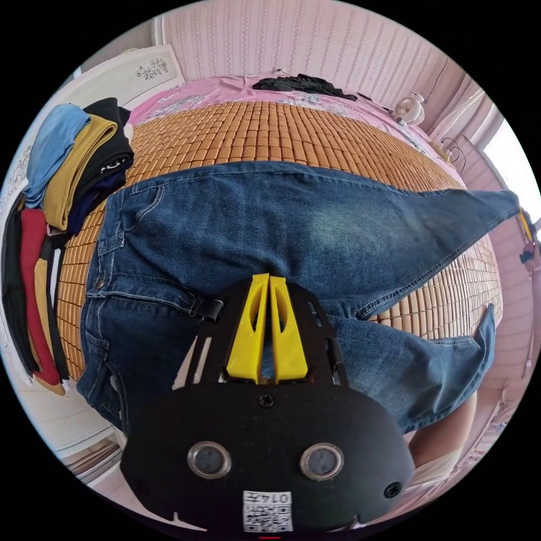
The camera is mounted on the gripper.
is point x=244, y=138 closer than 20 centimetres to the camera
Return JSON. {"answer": false}
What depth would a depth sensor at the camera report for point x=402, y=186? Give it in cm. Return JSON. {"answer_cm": 28.6}
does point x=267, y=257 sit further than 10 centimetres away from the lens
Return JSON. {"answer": true}
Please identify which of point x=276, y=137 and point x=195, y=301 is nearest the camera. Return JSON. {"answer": "point x=195, y=301"}
